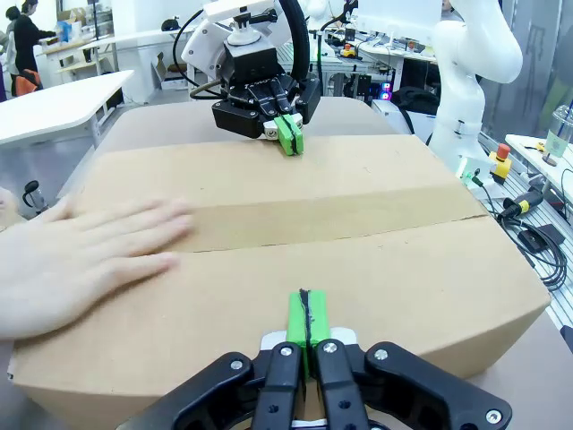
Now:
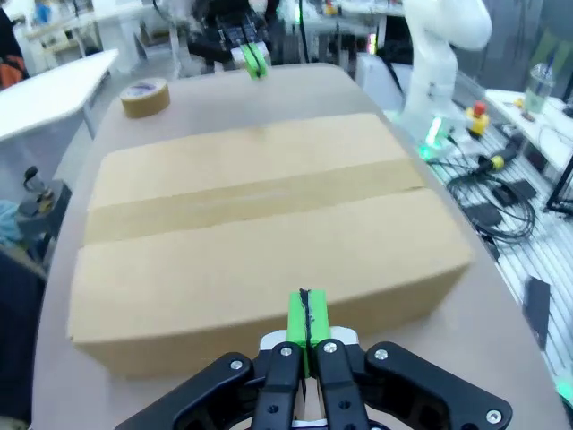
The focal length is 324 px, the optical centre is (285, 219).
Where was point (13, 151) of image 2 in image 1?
[19, 165]
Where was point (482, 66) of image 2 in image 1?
[493, 118]
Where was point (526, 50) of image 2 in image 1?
[536, 101]
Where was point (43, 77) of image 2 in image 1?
[55, 89]
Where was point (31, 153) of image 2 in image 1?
[37, 169]
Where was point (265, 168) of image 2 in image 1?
[294, 183]
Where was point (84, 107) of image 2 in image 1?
[92, 123]
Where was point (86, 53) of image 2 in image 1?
[102, 73]
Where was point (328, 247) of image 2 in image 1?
[381, 283]
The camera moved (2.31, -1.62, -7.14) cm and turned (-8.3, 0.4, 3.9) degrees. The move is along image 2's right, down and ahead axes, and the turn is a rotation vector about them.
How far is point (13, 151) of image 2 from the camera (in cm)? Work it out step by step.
In image 1: (19, 165)
Lens distortion: too large to triangulate
Estimated depth ~ 216.7 cm
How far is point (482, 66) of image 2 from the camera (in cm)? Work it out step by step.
In image 1: (493, 118)
Lens distortion: too large to triangulate
Estimated depth ~ 280.1 cm
